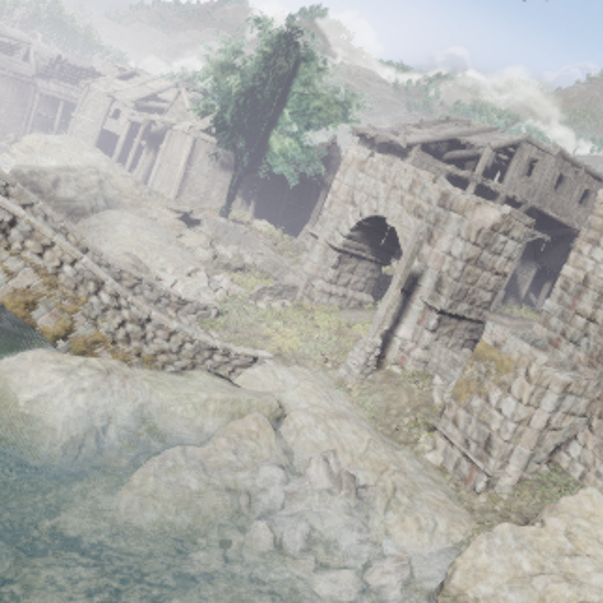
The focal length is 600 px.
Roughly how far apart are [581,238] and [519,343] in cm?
388

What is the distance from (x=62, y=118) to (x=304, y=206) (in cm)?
3604

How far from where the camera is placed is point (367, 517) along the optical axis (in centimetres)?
1256

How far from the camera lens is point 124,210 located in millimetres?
30572

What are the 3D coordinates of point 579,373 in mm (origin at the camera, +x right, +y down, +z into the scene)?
(6892, 1779, 14026)

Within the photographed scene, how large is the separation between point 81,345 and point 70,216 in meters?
16.5

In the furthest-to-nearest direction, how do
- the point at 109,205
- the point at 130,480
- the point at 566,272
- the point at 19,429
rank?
1. the point at 109,205
2. the point at 566,272
3. the point at 19,429
4. the point at 130,480

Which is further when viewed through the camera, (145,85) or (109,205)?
(145,85)

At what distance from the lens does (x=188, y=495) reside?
11973 mm

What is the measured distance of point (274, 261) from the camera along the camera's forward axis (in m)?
27.6

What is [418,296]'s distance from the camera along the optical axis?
19180mm

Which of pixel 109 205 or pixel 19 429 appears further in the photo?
pixel 109 205

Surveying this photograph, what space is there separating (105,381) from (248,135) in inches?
1070

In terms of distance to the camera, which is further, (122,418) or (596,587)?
(122,418)

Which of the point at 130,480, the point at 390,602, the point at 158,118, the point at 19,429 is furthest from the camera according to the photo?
the point at 158,118

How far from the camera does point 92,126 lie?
5613cm

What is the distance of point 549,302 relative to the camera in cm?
1578

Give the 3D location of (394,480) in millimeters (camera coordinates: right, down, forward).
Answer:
(2170, 4087, 13428)

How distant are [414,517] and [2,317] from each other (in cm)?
1191

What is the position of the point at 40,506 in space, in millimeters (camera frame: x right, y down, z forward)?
(-4572, 3669, 11239)

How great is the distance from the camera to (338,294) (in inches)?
929

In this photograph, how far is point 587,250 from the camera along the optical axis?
15172 mm

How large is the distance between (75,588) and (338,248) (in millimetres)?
15340
